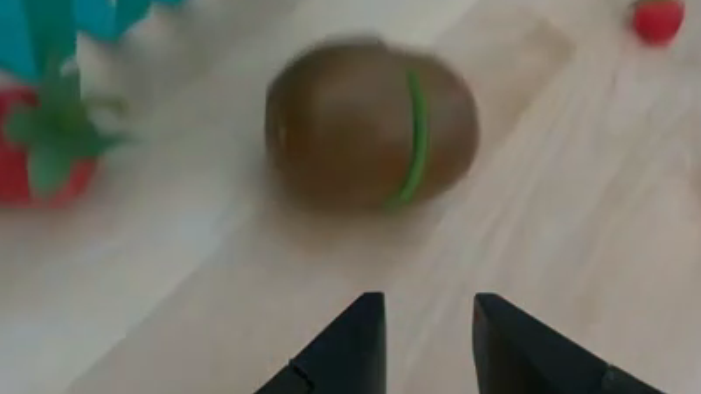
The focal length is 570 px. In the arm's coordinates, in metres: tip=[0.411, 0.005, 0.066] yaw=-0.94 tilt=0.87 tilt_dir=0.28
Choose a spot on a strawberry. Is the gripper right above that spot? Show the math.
Strawberry: pixel (34, 146)
Going straight down, the gripper lands at: (330, 383)
Offset right in the picture ~ -0.085 m
Offset up in the picture ~ 0.046 m
Picture right, in the arm's axes = (cos(yaw), sin(yaw)) = (cos(-0.94), sin(-0.94)) = (0.590, -0.808)
Picture up, in the arm's axes = (-sin(yaw), cos(yaw)) = (0.808, 0.590)
Move = offset right * picture right + offset up * picture up = -0.085 * (0.590, -0.808) + 0.046 * (0.808, 0.590) = (-0.013, 0.096) m
Target = tip + move = (0.411, 0.005) + (-0.013, 0.096) = (0.398, 0.101) m
Distance to move = sqrt((-0.013)**2 + 0.096**2) = 0.097 m
Lined up (within 0.02 m)? 0.097 >= 0.02, so no
